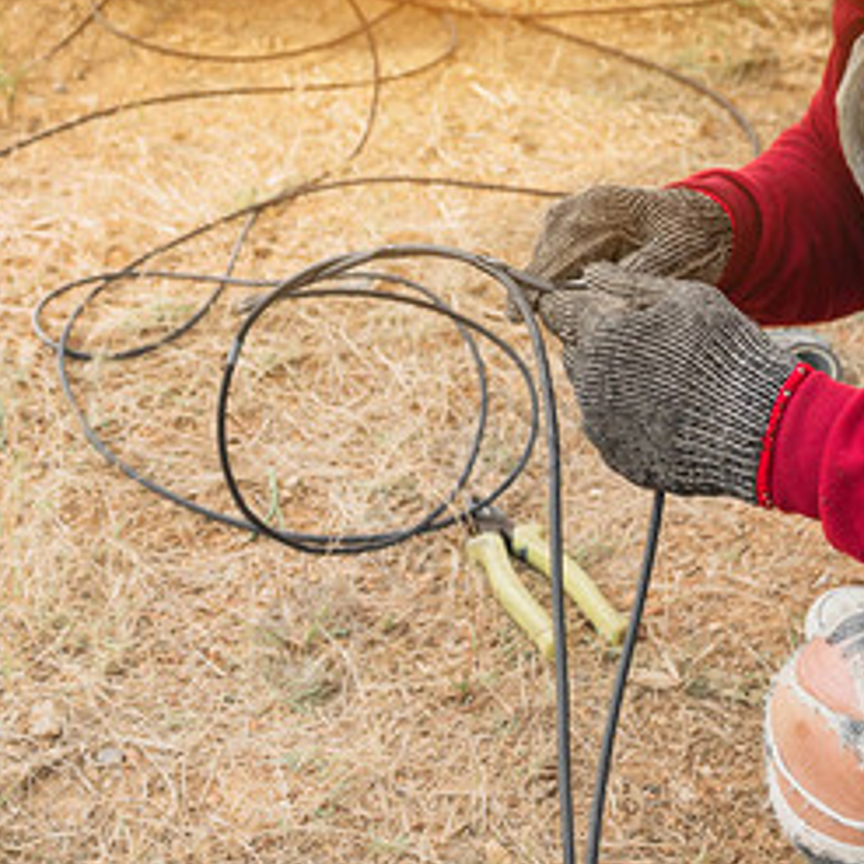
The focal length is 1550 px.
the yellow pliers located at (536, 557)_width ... 0.050 m
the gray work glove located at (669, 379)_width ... 0.096 m
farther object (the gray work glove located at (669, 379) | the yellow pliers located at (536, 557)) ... the yellow pliers
